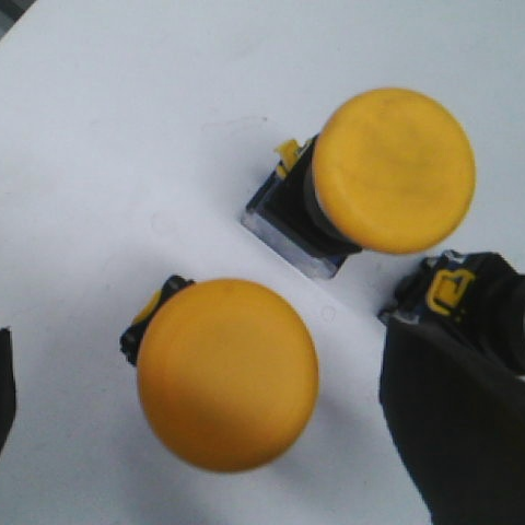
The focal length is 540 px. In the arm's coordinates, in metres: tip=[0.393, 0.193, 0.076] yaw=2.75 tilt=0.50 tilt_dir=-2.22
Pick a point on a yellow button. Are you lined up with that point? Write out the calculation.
Yellow button: pixel (226, 366)
Spot straight below the gripper: (195, 393)
Offset right in the picture: about 0.005 m
Offset up in the picture: about 0.006 m
Picture right, in the arm's axes = (cos(yaw), sin(yaw)) = (cos(2.75), sin(2.75)) = (-0.924, 0.382)
Picture up, in the arm's axes = (-sin(yaw), cos(yaw)) = (-0.382, -0.924)
Move = offset right * picture right + offset up * picture up = 0.005 * (-0.924, 0.382) + 0.006 * (-0.382, -0.924) = (-0.007, -0.004) m
Target = tip + move = (0.393, 0.193) + (-0.007, -0.004) = (0.386, 0.189) m
Distance to move = sqrt((-0.007)^2 + (-0.004)^2) = 0.008 m
Lined up (within 0.02 m)? 0.008 < 0.02, so yes
